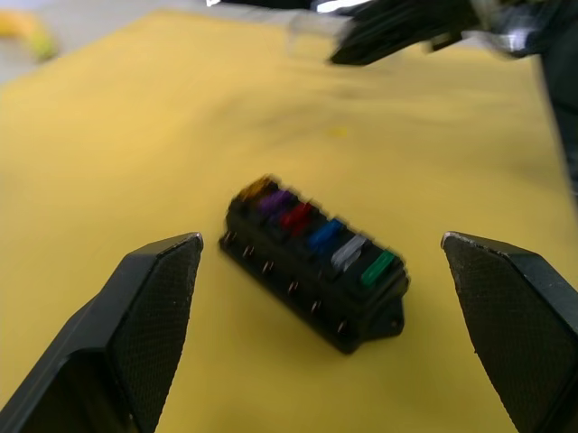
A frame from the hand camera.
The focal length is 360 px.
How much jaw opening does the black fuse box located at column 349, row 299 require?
approximately 5.2 cm
